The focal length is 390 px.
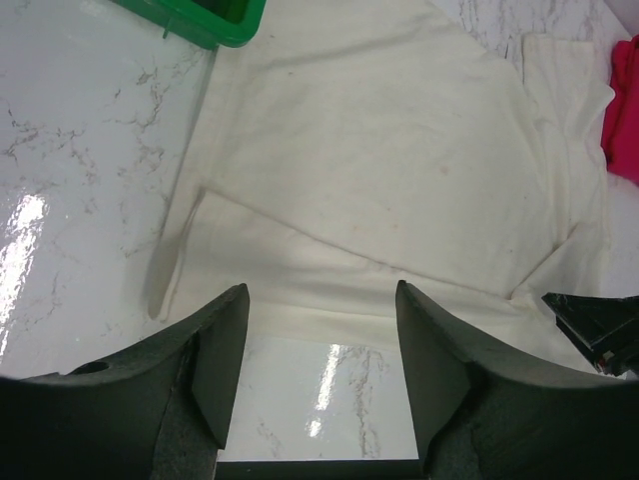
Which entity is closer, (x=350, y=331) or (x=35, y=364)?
(x=35, y=364)

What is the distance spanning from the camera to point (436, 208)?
0.438 m

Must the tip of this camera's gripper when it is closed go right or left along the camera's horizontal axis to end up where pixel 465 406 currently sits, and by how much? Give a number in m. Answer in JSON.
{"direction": "right", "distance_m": 0.029}

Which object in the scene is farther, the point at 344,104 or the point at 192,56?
the point at 344,104

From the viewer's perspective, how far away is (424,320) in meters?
0.104

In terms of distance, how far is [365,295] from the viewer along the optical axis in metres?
0.394

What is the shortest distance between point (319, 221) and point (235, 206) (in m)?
0.080

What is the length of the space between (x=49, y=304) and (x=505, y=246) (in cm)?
48.7

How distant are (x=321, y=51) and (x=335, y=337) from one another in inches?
10.51

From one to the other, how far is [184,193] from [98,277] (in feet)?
0.278

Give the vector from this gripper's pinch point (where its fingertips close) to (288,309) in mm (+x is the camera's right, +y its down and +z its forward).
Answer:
(-31, 42, 202)

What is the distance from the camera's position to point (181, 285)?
0.303 metres

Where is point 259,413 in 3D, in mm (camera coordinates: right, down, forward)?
(-58, 151, 342)

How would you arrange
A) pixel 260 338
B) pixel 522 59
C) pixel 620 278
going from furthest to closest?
pixel 620 278
pixel 522 59
pixel 260 338

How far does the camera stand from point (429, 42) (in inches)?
16.60

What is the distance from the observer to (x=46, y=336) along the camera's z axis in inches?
10.22

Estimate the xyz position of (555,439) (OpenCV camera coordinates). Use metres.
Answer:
(0.031, 0.026, 0.052)

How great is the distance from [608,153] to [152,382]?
2.447ft

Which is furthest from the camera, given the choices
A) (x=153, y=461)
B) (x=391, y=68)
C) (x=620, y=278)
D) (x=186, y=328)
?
(x=620, y=278)

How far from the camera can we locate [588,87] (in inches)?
23.37

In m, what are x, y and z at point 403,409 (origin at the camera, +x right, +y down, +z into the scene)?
(0.087, 0.185, 0.431)

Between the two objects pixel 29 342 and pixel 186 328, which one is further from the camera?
pixel 29 342

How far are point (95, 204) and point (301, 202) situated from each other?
0.161 meters

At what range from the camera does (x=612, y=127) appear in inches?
24.13

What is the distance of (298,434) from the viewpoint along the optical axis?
0.364 m

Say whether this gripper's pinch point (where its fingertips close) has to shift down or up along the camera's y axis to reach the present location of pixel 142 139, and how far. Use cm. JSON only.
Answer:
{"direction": "up", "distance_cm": 9.3}

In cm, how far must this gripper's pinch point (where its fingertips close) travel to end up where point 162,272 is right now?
19.0
